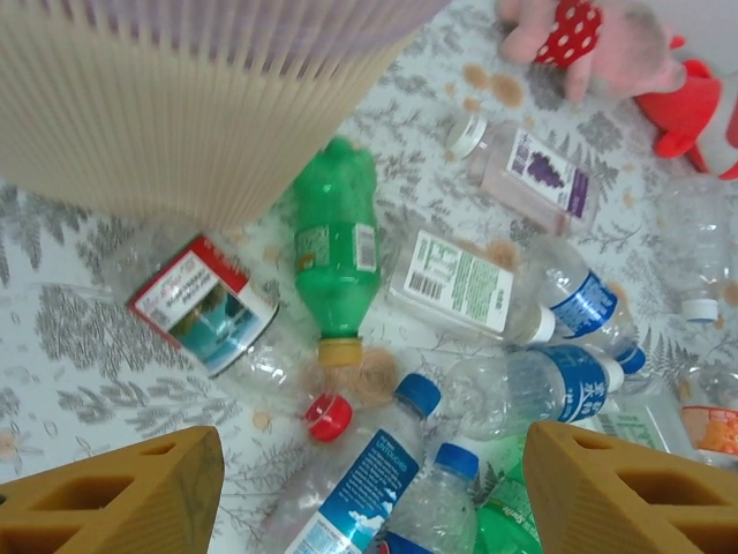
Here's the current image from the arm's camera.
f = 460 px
Should I tell a person facing the camera to turn to their right from the green bottle seen at (333, 248) to find the red-and-teal label seen at (208, 306)? -> yes
To stack the green bottle seen at (333, 248) on top of the red-and-teal label seen at (208, 306), which way across the picture must the green bottle seen at (333, 248) be moved, left or right? -> left
